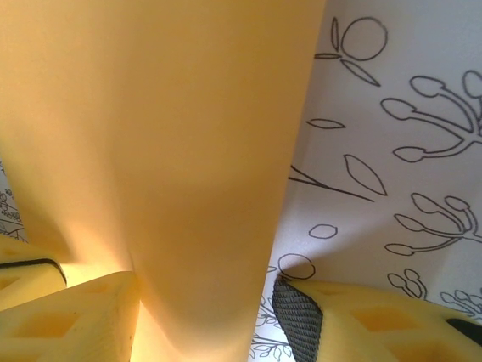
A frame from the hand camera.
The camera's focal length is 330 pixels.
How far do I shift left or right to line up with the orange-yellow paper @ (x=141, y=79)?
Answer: 1.6 centimeters to the left, more or less.
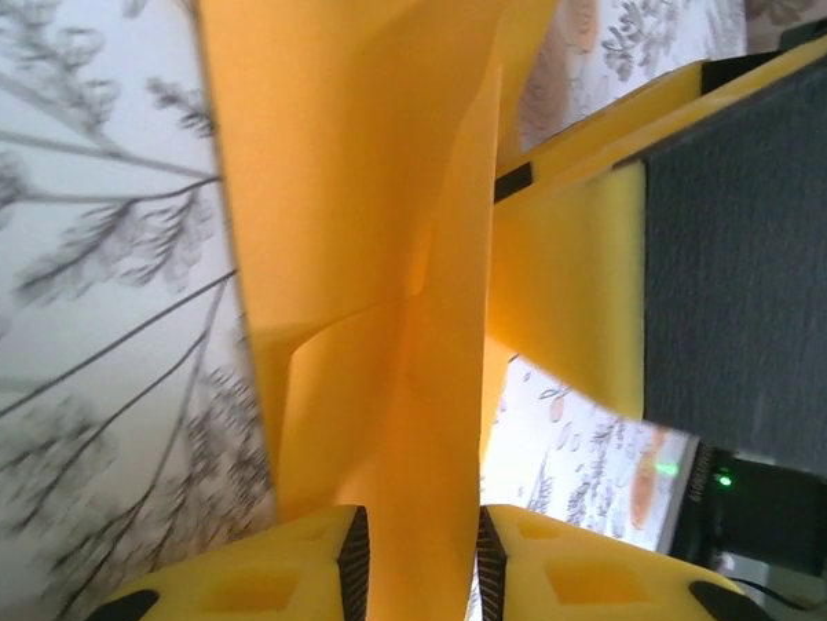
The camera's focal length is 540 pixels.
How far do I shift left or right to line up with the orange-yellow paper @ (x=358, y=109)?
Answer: 1.2 centimeters to the left, more or less.
